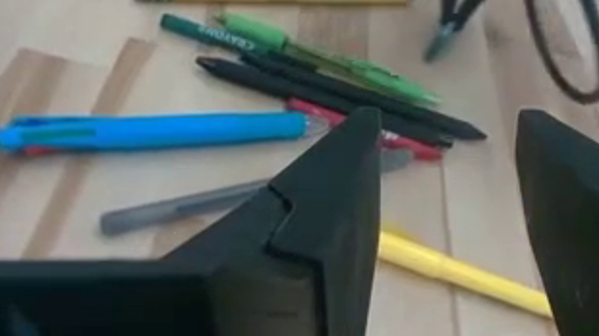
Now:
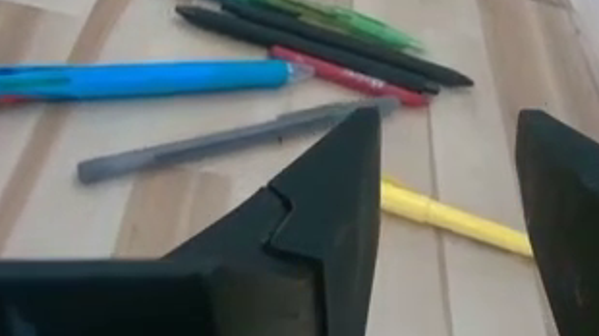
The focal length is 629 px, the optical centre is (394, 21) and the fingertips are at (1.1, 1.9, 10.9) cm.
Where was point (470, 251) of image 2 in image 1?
[483, 308]
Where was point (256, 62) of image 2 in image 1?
[274, 114]
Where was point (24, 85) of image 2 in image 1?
[50, 136]
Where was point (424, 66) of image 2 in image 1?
[437, 119]
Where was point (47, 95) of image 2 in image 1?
[72, 146]
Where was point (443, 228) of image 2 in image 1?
[456, 285]
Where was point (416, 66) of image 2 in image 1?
[429, 119]
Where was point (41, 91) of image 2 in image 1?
[67, 142]
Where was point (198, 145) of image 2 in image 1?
[217, 198]
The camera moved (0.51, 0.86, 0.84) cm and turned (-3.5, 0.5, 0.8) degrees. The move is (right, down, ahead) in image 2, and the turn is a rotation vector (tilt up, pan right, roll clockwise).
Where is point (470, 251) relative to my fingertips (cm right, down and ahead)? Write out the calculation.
In image 1: (483, 308)
Lens distortion: small, but the parallax is too slight for a reliable depth
Depth ≈ 28.0 cm
Right of the camera = (x − centre x) × depth / focal length = (470 − 394) × 28.0 / 629 = 3.4 cm
Down from the camera = (y − centre y) × depth / focal length = (251 − 21) × 28.0 / 629 = 10.2 cm
From the fingertips = (right, down, depth) − fingertips = (3.4, 10.2, 28.0) − (1.1, 1.9, 10.9) = (2.3, 8.3, 17.1) cm
Between the fingers? no
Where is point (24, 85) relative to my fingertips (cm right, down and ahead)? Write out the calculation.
In image 1: (50, 136)
Lens distortion: small
With the camera's turn undone = (50, 136) rotated by (3.5, -0.5, -0.8) degrees = (48, 102)
Parallax in x = 48 − 24 = 24 px
Pixels from centre = 48 − 394 = -346 px
Depth = (focal length × move right − pixels from centre × move ahead) / parallax = (629 × 0.51 − (-346) × 0.84) / 24 = (320.79 − (-290.64)) / 24 = 611.43 / 24 = 25.5 cm
Right of the camera ≈ -15.2 cm
Down from the camera ≈ 2.6 cm
From the fingertips = (right, down, depth) − fingertips = (-15.2, 2.6, 25.5) − (1.1, 1.9, 10.9) = (-16.3, 0.7, 14.6) cm
Between the fingers? no
